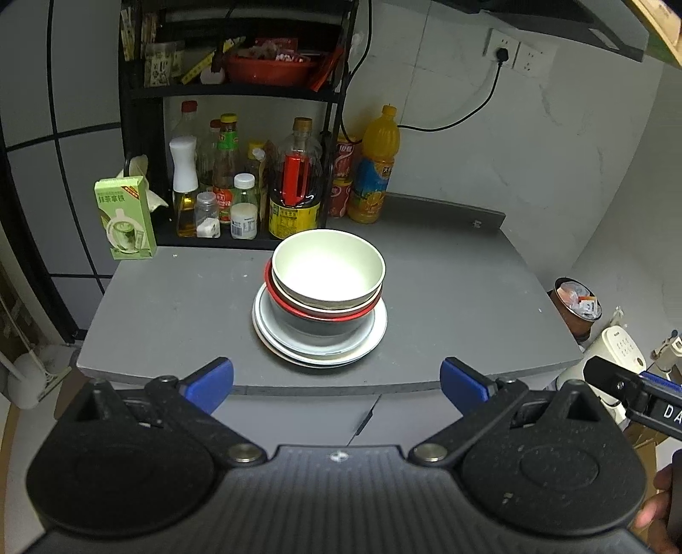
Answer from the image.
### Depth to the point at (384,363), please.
467 millimetres.

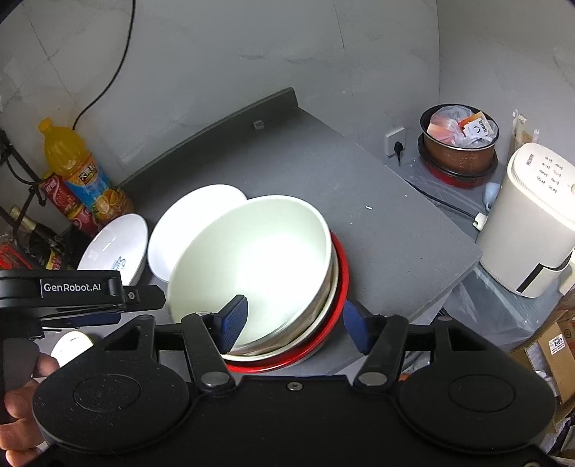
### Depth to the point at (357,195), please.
355 millimetres.

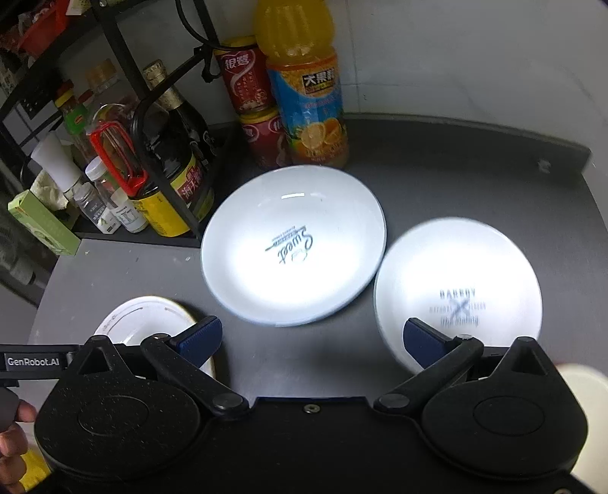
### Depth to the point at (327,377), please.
238 millimetres.

